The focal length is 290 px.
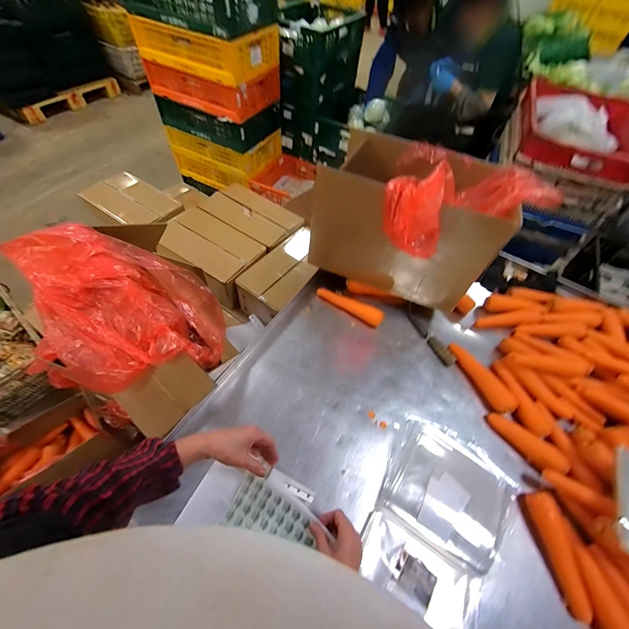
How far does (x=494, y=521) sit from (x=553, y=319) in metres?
0.587

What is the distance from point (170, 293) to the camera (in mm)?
689

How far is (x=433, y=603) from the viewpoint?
0.505 m

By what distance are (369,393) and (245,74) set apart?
1.514 m

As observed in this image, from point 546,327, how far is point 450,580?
680 millimetres

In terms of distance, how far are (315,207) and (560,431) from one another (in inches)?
30.92

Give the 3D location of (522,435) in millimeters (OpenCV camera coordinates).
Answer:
(496, 288, 696)

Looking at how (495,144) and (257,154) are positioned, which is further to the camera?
(257,154)

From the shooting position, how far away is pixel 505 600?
0.530 m

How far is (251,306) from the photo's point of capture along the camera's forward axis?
1072 mm

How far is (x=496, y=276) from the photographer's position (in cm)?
93.4

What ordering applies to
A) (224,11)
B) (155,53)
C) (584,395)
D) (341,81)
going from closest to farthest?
(584,395), (224,11), (155,53), (341,81)

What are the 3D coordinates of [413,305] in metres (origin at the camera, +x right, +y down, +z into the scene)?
(0.293, -0.025, 0.862)

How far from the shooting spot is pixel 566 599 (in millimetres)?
558

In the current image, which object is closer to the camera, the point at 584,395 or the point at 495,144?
the point at 584,395

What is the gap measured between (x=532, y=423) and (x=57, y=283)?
1.058m

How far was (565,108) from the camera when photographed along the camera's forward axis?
124.2 centimetres

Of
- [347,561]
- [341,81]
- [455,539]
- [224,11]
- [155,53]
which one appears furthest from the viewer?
[341,81]

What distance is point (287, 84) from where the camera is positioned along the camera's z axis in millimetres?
1592

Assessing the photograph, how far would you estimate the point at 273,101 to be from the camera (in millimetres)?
1583

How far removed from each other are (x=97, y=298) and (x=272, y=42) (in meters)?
1.519

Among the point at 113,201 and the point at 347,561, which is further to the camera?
the point at 113,201

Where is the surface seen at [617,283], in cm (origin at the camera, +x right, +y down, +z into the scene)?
(179.7, -18.6, 172.7)
